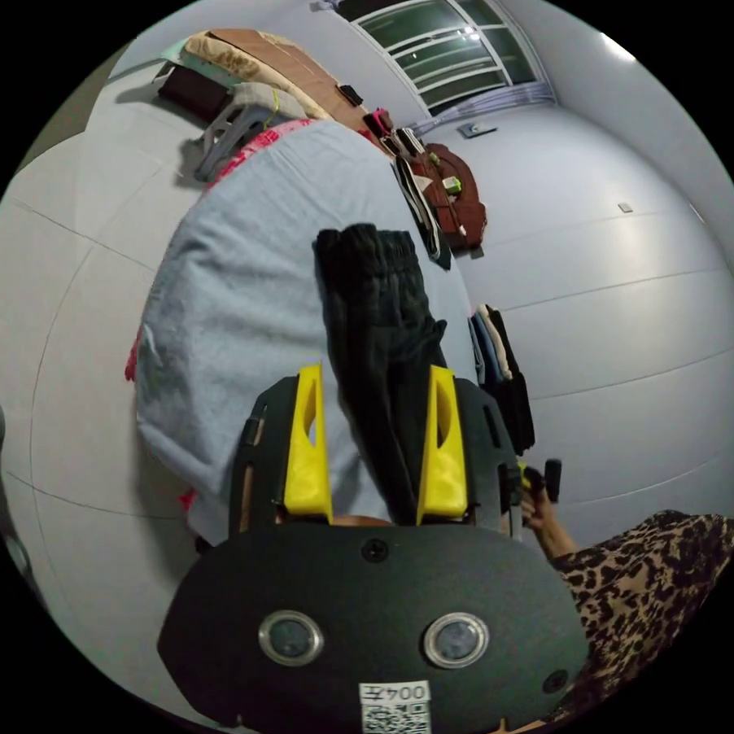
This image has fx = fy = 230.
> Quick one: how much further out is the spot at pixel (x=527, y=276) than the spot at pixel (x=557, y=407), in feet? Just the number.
1
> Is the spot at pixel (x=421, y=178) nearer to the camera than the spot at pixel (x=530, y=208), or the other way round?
spot at pixel (x=530, y=208)
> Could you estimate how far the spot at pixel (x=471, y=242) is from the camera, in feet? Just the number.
5
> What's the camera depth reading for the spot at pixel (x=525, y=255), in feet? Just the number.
4
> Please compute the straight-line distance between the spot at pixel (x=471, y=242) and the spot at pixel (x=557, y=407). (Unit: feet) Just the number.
5
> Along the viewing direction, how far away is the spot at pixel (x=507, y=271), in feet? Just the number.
5
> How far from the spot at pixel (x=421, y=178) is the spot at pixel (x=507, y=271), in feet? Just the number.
4
